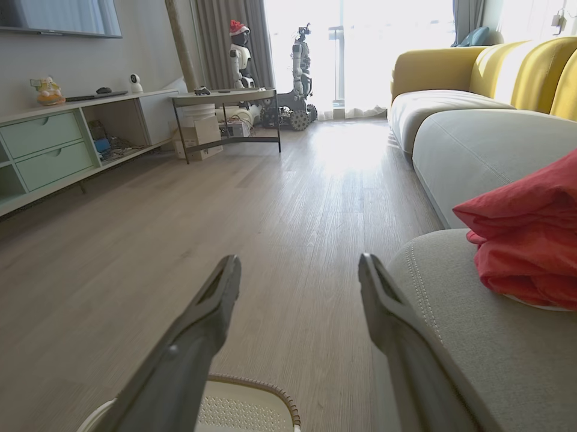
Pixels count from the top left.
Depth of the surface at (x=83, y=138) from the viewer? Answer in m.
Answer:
That's 1.66 m.
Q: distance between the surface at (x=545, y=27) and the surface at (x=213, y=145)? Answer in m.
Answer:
~2.49 m
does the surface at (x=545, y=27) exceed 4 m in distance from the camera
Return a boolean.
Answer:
False
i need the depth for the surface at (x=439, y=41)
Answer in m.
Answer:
Roughly 3.21 m from the viewpoint.
